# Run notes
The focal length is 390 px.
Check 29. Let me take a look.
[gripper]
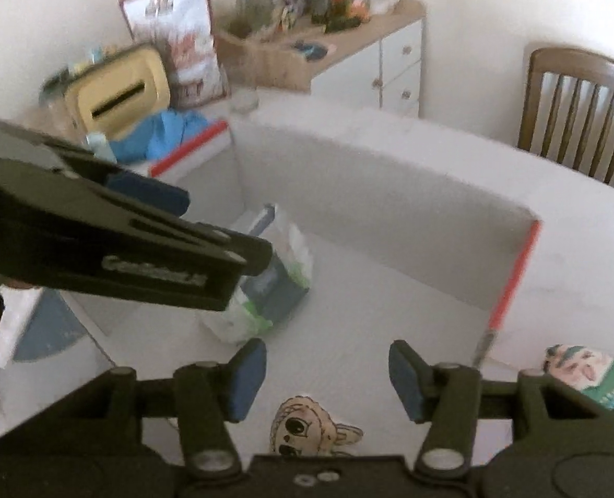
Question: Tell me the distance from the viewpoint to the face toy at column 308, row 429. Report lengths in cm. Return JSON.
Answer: {"answer_cm": 19.8}

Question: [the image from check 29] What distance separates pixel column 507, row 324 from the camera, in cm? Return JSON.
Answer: {"answer_cm": 27.5}

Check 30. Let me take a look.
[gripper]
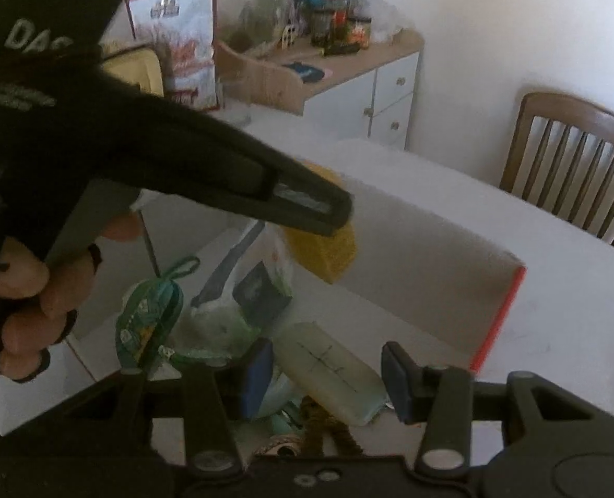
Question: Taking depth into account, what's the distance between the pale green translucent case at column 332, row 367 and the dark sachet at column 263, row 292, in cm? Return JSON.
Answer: {"answer_cm": 17.3}

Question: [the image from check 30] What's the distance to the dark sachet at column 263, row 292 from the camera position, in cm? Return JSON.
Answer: {"answer_cm": 29.9}

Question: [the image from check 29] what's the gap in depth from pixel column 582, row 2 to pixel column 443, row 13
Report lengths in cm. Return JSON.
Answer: {"answer_cm": 25.7}

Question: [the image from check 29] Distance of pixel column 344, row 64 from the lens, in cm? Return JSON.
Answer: {"answer_cm": 67.8}

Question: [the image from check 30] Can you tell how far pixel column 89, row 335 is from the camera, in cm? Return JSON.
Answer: {"answer_cm": 29.6}

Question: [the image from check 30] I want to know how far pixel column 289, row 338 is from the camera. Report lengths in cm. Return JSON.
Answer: {"answer_cm": 14.0}

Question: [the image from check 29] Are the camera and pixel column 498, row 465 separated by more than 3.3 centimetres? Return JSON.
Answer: {"answer": true}

